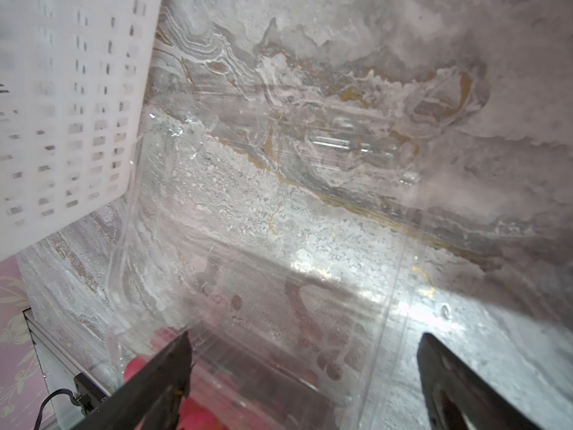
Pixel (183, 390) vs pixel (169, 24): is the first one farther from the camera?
no
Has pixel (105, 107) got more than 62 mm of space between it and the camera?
yes
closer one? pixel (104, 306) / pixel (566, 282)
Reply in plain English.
Pixel (566, 282) is closest.
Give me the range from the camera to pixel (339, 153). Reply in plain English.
Looks like 117 mm.
